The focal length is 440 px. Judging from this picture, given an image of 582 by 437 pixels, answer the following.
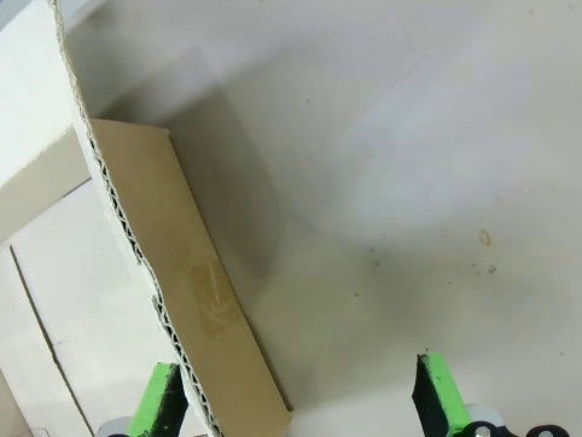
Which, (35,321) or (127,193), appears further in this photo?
(35,321)

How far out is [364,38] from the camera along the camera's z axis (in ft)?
0.93

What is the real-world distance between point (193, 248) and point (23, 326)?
10.33 inches

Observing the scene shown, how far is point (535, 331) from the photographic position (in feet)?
0.89

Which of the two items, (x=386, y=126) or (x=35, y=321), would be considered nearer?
(x=386, y=126)

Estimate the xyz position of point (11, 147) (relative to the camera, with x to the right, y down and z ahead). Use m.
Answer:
(-0.196, -0.053, 0.262)

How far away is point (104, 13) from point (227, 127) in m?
0.17

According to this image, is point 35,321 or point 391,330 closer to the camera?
point 391,330

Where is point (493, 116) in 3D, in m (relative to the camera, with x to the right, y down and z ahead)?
(0.134, -0.069, 0.266)

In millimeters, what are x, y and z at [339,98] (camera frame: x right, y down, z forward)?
(34, -83, 293)

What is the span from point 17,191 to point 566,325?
1.386 feet

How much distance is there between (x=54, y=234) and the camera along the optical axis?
1.236 ft

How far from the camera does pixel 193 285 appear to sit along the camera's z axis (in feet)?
0.95

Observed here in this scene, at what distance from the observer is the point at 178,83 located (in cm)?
32.4

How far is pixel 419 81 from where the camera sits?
27.6 cm

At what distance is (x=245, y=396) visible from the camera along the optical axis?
0.29m

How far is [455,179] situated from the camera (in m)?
0.28

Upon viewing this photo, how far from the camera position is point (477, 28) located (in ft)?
0.86

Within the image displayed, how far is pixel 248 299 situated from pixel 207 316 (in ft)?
0.16

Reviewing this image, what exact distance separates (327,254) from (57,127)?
20.2 cm

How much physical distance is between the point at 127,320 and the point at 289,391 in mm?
156
